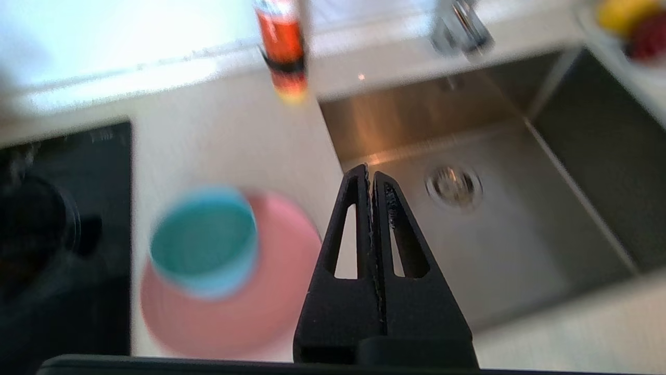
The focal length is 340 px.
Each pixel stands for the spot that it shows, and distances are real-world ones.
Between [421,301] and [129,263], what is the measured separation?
0.433 meters

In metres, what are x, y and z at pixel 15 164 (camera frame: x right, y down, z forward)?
(-0.464, -0.041, 0.482)

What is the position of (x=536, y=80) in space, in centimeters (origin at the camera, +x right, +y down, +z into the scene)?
(39.4, -21.6, 64.8)

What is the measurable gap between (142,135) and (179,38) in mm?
155

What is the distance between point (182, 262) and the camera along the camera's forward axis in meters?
0.370

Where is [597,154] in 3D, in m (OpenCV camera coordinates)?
(0.486, -0.069, 0.613)

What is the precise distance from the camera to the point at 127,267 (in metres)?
0.409

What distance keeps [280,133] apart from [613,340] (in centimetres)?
47.6

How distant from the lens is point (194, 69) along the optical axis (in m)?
0.534

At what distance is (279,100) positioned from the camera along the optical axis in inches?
21.28

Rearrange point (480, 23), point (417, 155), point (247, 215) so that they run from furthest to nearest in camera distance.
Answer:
point (417, 155)
point (480, 23)
point (247, 215)

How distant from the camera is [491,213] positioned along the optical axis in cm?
65.7

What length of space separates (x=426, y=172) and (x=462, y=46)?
0.260m

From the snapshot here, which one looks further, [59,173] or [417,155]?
[417,155]

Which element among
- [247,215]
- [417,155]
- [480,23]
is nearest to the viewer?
[247,215]

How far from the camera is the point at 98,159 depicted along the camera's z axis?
1.590 ft

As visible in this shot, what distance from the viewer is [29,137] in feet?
1.653

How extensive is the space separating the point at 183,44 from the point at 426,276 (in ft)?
1.761

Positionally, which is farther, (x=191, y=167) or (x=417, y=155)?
(x=417, y=155)

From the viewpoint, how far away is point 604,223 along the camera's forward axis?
631mm

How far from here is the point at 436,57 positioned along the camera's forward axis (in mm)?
575

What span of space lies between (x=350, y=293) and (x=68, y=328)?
1.448ft

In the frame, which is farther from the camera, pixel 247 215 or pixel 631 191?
pixel 631 191
